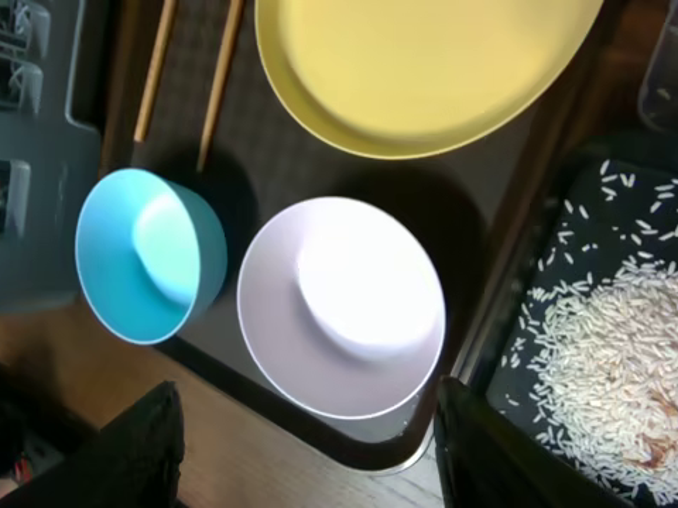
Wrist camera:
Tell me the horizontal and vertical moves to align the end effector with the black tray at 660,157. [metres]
Right 0.166 m, up 0.024 m.
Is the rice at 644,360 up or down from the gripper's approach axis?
Down.
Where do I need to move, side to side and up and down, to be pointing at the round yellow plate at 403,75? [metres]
Right 0.058 m, up 0.055 m.
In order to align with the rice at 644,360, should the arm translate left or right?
Right.
